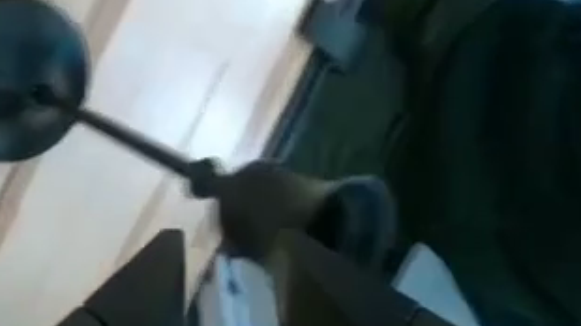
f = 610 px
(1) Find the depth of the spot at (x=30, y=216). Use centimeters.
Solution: 27.7 centimeters.
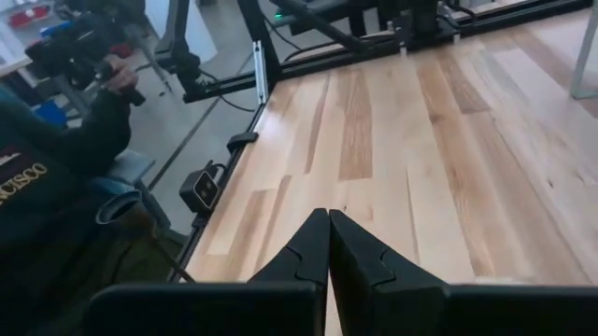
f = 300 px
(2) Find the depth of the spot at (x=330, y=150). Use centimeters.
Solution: 47.2 centimeters.
